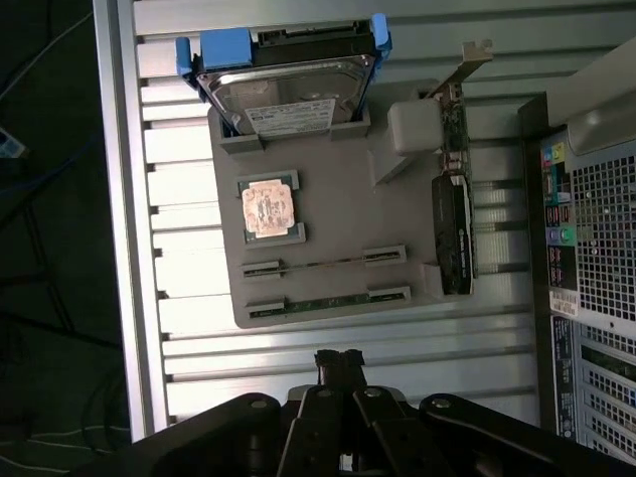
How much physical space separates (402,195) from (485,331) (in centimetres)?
15.1

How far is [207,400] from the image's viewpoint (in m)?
0.372

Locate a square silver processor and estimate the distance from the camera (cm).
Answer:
(270, 207), 34.7 cm

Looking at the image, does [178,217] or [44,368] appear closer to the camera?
[178,217]

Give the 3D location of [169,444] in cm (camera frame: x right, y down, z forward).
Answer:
(-3.1, 4.3, 8.2)

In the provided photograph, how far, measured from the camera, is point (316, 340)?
371 millimetres

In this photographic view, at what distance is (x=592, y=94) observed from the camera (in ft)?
0.874

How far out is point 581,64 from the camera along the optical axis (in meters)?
0.369

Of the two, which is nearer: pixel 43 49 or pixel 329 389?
pixel 329 389

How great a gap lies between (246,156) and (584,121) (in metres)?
0.274

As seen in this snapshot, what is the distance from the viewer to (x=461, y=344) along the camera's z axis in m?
0.372

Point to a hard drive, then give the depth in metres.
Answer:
[290,93], 0.246 metres

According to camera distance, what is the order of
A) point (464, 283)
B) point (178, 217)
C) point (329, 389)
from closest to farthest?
point (329, 389) → point (464, 283) → point (178, 217)

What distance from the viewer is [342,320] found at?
37.1 cm

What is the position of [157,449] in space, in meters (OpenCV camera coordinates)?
(-0.033, 0.043, 0.080)

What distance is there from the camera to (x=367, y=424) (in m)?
0.094

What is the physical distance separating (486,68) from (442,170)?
4.78 inches

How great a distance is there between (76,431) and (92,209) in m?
0.694

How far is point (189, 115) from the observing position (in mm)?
368

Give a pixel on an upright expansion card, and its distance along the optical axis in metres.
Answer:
[455,228], 0.291 metres
